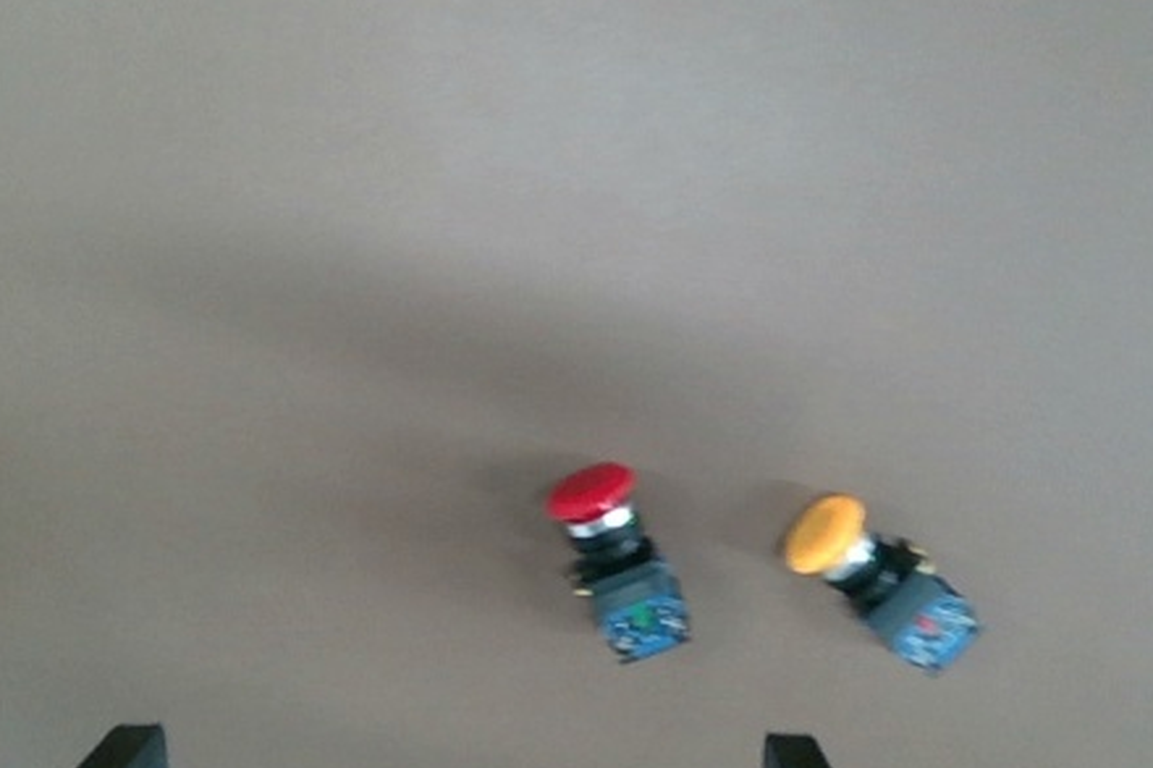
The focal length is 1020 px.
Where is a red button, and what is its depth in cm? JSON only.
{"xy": [601, 488], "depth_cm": 41.7}
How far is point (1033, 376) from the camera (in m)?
0.428
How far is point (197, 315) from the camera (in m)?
0.430
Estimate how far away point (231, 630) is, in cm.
45.6
